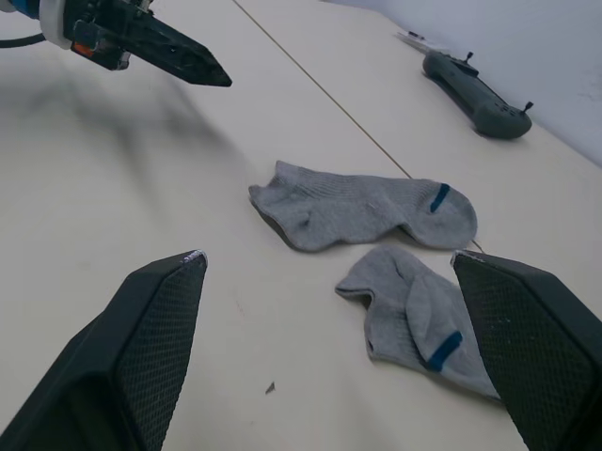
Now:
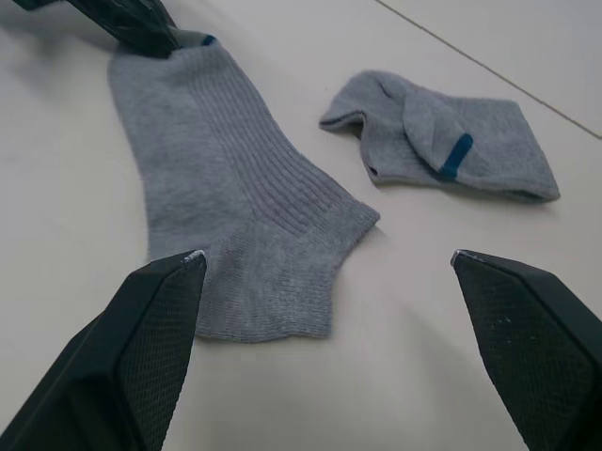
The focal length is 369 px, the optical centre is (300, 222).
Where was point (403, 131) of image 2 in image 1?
[404, 312]
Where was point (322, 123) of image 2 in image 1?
[337, 289]
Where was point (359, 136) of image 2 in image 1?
[367, 308]
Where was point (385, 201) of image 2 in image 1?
[376, 376]
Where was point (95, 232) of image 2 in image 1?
hidden
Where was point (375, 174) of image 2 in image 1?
[372, 350]
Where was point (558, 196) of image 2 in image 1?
hidden
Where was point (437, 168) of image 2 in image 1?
[426, 358]
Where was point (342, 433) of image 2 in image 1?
out of view
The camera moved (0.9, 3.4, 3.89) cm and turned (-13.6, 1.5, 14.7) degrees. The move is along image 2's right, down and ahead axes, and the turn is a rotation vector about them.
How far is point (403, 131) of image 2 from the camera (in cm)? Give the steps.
Match in image 1: (404, 312)
Lens distortion: small
Corrected for the turn = (404, 312) rotated by (13.6, -1.5, -14.7) degrees = (400, 196)
Disparity in y = 196 - 131 = 65 px
Pixels from centre = 196 - 222 = -26 px
Depth = (focal length · move down - pixels from centre · move ahead) / disparity = (369 · 3.4 - (-26) · 3.89) / 65 = (1254.6 - (-101.14)) / 65 = 1355.74 / 65 = 20.9 cm
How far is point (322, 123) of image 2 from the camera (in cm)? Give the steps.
Match in image 1: (337, 289)
Lens distortion: small
Corrected for the turn = (337, 289) rotated by (13.6, -1.5, -14.7) degrees = (331, 191)
Disparity in y = 191 - 123 = 68 px
Pixels from centre = 191 - 222 = -31 px
Depth = (focal length · move down - pixels from centre · move ahead) / disparity = (369 · 3.4 - (-31) · 3.89) / 68 = (1254.6 - (-120.59)) / 68 = 1375.19 / 68 = 20.2 cm
